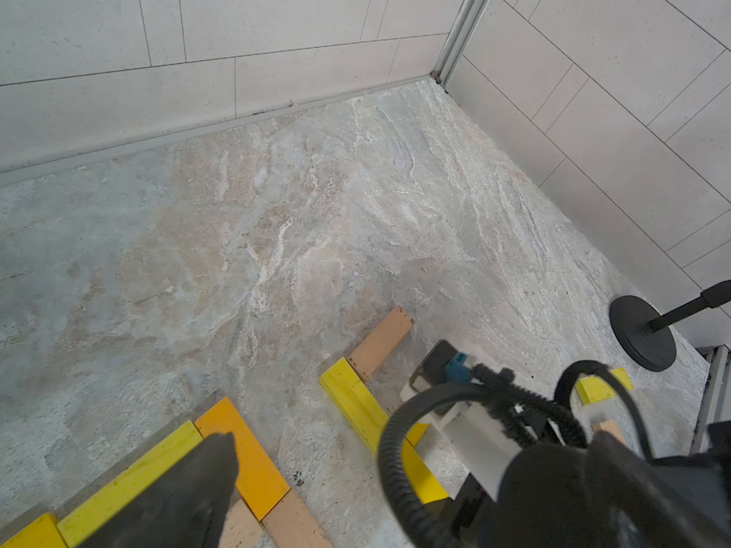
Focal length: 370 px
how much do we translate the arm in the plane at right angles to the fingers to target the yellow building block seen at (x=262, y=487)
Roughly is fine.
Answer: 0.12 m to the left; 0.21 m down.
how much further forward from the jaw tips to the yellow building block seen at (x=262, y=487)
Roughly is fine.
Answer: 0.11 m.
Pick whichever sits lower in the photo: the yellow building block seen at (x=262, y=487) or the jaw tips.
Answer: The yellow building block seen at (x=262, y=487).
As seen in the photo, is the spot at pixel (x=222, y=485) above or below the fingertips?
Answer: Below.
